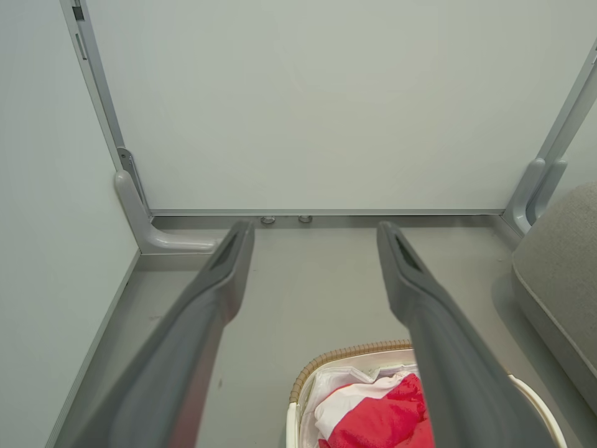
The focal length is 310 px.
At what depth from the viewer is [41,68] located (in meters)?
0.34

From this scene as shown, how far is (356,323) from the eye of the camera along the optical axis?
60.5 centimetres

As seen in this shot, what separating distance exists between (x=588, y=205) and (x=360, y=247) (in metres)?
0.45

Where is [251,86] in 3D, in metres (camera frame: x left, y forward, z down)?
(0.088, 0.562, -0.260)

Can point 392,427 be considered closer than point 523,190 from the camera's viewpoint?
Yes

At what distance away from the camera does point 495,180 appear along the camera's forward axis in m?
0.74

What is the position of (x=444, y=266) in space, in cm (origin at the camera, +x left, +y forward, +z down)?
(-36.1, 73.4, 10.5)

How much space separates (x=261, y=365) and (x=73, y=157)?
436 mm

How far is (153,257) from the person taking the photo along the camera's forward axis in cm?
71.3

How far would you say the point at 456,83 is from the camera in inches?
22.99

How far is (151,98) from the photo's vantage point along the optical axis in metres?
0.56

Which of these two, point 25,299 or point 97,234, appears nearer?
point 25,299

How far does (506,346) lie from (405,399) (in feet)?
1.07

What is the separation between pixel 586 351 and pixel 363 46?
0.62 metres

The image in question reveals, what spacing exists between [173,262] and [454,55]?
73.7cm

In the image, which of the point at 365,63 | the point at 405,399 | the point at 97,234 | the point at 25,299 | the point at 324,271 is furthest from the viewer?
the point at 324,271

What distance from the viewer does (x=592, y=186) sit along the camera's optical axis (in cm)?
45.7

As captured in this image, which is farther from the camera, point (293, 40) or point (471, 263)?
point (471, 263)

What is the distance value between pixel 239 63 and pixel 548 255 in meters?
0.64

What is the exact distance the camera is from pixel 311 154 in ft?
2.17

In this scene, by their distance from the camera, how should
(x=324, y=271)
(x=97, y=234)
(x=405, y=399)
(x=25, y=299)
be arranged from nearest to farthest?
(x=25, y=299)
(x=405, y=399)
(x=97, y=234)
(x=324, y=271)

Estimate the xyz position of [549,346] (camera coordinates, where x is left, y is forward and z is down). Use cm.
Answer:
(-45.3, 52.0, 22.3)

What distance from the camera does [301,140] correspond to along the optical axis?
2.099 ft
